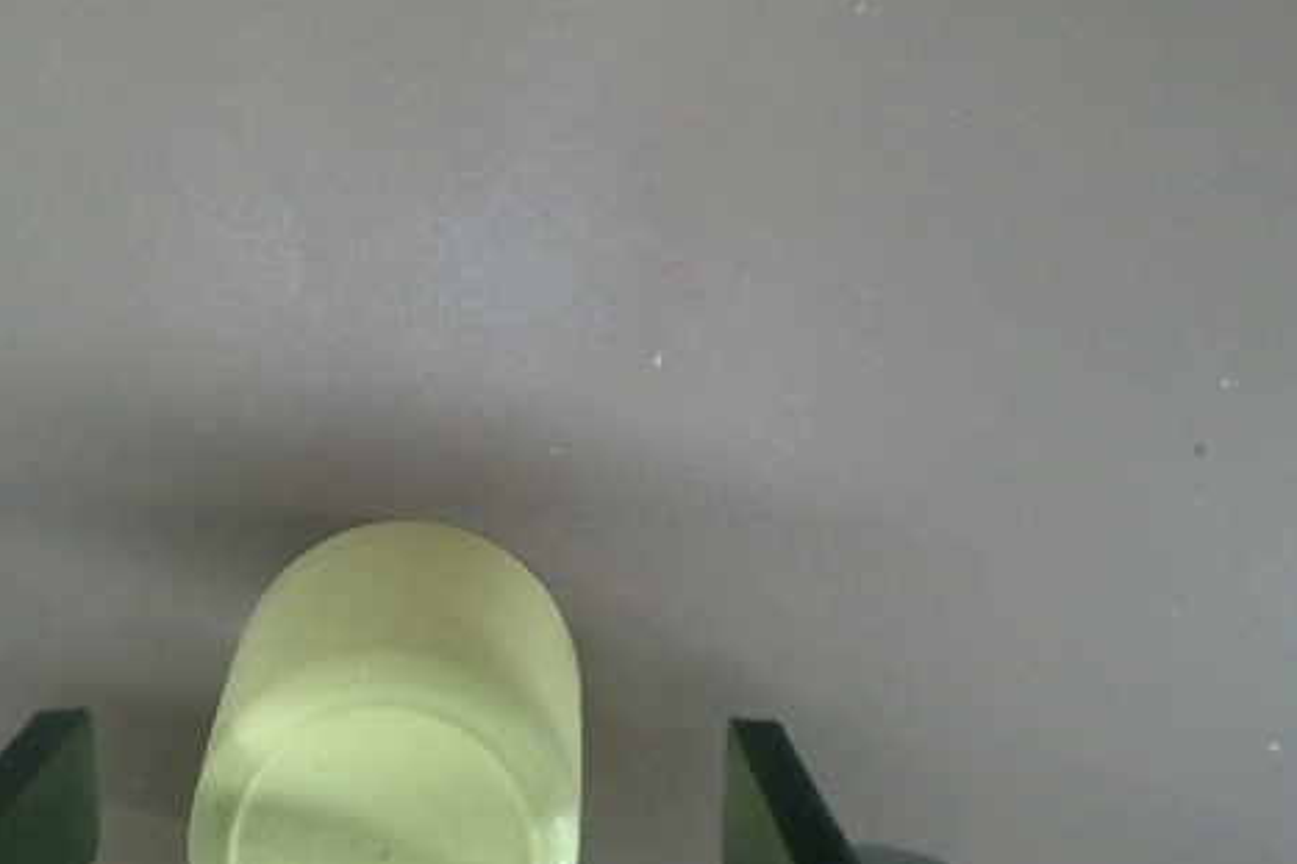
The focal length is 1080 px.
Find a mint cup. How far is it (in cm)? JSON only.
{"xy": [387, 801], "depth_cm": 15.0}
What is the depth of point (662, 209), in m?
0.241
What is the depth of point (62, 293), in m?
0.235
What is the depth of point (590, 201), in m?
0.240
